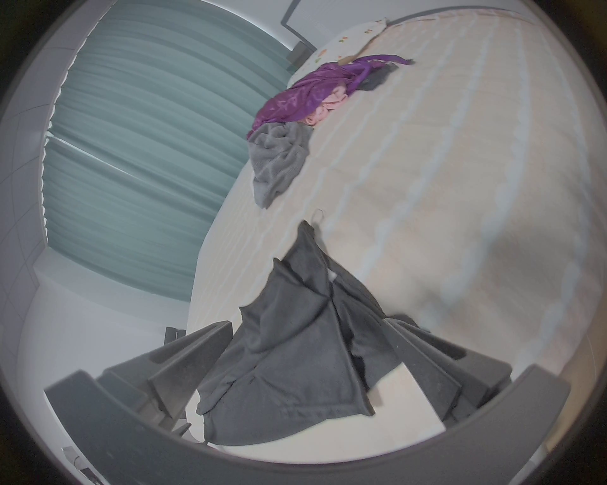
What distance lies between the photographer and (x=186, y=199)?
1392 millimetres

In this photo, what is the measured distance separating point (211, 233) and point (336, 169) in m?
1.053

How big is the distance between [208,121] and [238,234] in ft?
4.290

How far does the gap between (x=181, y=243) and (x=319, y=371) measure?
2.108 meters

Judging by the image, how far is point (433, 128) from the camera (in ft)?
0.436

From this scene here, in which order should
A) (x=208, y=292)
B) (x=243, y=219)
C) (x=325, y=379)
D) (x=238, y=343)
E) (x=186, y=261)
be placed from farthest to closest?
1. (x=186, y=261)
2. (x=208, y=292)
3. (x=243, y=219)
4. (x=238, y=343)
5. (x=325, y=379)

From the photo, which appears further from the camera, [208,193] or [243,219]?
[208,193]

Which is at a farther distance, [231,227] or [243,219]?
[231,227]

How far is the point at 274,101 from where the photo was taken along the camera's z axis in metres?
0.362

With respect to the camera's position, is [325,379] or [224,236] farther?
[224,236]

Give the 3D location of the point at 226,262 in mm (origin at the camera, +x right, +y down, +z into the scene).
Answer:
(-253, 68, 511)

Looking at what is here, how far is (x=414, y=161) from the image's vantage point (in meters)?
0.145

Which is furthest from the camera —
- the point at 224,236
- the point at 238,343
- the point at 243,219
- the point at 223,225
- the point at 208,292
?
the point at 223,225

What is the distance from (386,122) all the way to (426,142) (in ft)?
0.290

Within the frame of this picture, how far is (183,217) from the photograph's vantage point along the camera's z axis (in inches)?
58.69

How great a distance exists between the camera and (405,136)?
162 millimetres

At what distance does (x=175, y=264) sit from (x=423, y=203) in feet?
8.028

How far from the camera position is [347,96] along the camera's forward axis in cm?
31.2

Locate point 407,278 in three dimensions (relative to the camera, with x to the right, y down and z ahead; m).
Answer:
(0.087, 0.030, 0.120)

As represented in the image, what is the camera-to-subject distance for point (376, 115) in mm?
216

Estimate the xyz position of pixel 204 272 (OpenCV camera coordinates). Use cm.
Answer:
(-51.4, 15.8, 77.0)

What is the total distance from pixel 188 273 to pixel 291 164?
232.4cm

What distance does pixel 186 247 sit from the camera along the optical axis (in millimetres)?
1708
